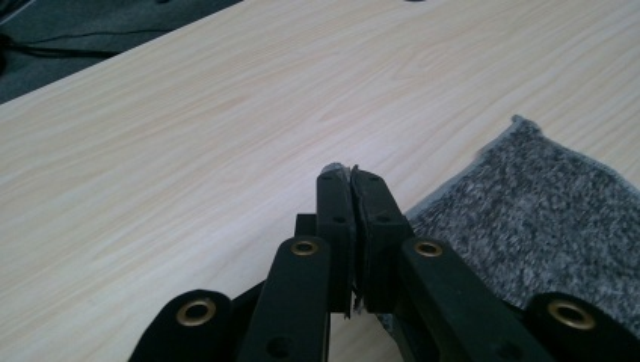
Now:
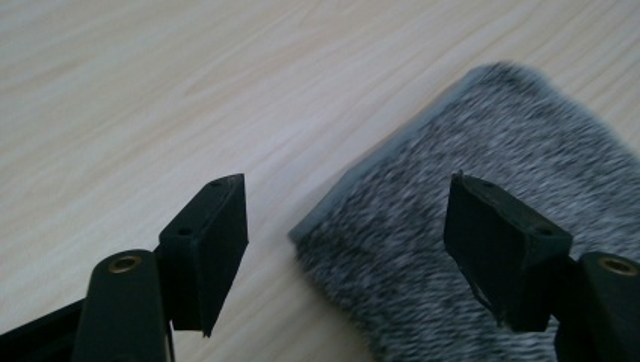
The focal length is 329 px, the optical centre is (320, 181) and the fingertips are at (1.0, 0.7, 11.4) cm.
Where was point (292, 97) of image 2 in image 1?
[392, 126]
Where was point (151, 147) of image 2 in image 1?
[300, 154]
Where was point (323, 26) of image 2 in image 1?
[410, 78]
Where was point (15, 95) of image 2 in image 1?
[206, 118]
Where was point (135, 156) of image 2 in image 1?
[289, 159]
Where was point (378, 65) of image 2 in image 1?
[449, 107]
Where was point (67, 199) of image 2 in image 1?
[248, 185]
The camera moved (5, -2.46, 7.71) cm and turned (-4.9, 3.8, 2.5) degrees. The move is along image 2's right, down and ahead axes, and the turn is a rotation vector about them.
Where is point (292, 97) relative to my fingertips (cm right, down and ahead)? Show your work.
Same point in image 1: (392, 126)
Lens distortion: small
With the camera's turn undone = (392, 126) rotated by (4.9, -3.8, -2.5) degrees = (367, 95)
Parallax in x = 367 - 292 = 75 px
Pixels from centre = 367 - 320 = 47 px
Depth = (focal length · move right - pixels from centre · move ahead) / parallax = (329 · 5 - 47 · 7.71) / 75 = (1645 - 362.37) / 75 = 1282.63 / 75 = 17.1 cm
Right of the camera = (x - centre x) · depth / focal length = (292 - 320) · 17.1 / 329 = -1.5 cm
Down from the camera = (y - centre y) · depth / focal length = (97 - 181) · 17.1 / 329 = -4.4 cm
Offset = (right, down, depth) - fingertips = (-1.5, -4.4, 17.1) - (1.0, 0.7, 11.4) = (-2.5, -5.1, 5.7) cm
Between the fingers? no
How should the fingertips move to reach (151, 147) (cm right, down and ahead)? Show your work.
Same point in image 1: (300, 154)
Lens distortion: small
With the camera's turn undone = (300, 154) rotated by (4.9, -3.8, -2.5) degrees = (276, 127)
Parallax in x = 276 - 151 = 125 px
Pixels from centre = 276 - 320 = -44 px
Depth = (focal length · move right - pixels from centre · move ahead) / parallax = (329 · 5 - (-44) · 7.71) / 125 = (1645 - (-339.24)) / 125 = 1984.24 / 125 = 15.9 cm
Right of the camera = (x - centre x) · depth / focal length = (151 - 320) · 15.9 / 329 = -8.2 cm
Down from the camera = (y - centre y) · depth / focal length = (147 - 181) · 15.9 / 329 = -1.6 cm
Offset = (right, down, depth) - fingertips = (-8.2, -1.6, 15.9) - (1.0, 0.7, 11.4) = (-9.2, -2.3, 4.5) cm
Between the fingers? no
